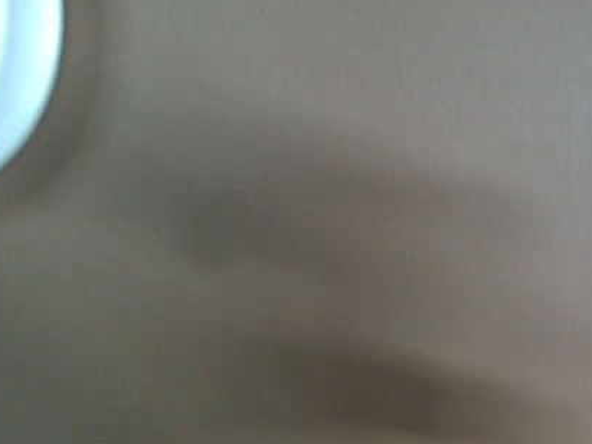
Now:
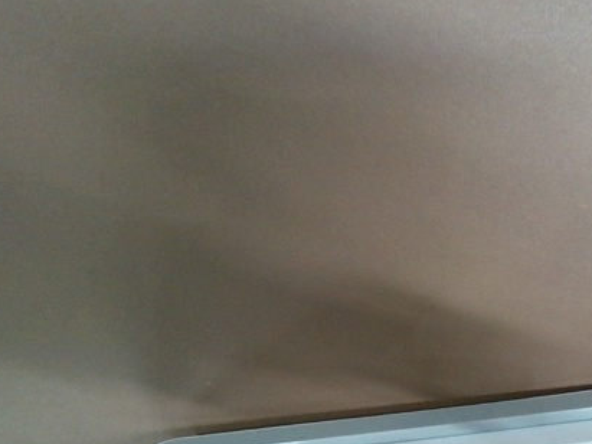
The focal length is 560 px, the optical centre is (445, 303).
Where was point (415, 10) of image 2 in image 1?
out of view
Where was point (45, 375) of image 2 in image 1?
out of view
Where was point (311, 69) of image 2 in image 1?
out of view
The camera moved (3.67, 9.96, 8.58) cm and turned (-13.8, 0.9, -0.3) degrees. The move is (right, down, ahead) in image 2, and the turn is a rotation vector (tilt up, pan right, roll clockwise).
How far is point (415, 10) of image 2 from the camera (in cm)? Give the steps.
In image 1: out of view, so can't triangulate
Depth by eye ≈ 15.1 cm
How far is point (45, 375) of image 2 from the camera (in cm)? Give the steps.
In image 1: out of view, so can't triangulate
Depth by eye ≈ 21.6 cm
